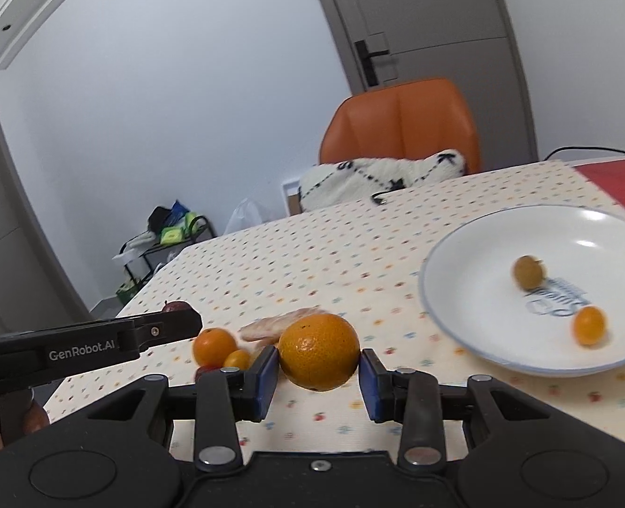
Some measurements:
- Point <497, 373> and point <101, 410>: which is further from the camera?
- Point <497, 373>.
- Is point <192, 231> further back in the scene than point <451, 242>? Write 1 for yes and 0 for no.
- 1
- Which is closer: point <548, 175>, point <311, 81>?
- Point <548, 175>.
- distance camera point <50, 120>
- Roughly 190.1 cm.
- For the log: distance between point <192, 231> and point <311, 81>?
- Roughly 104.6 cm.
